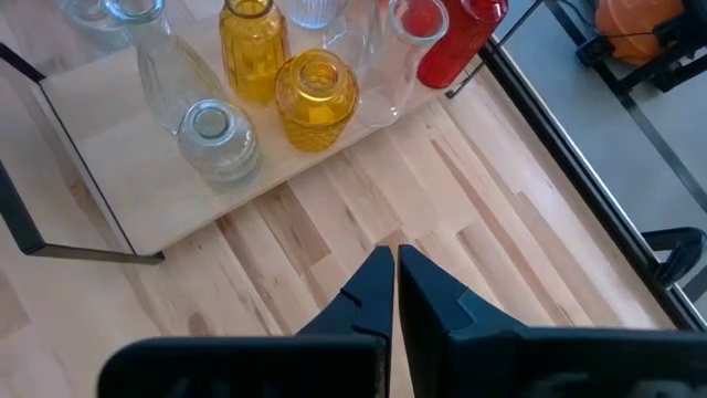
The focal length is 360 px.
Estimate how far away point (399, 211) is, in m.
0.426
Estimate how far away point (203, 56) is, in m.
0.375
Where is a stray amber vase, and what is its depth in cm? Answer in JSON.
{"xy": [254, 23], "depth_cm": 28.0}
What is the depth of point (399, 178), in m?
0.436
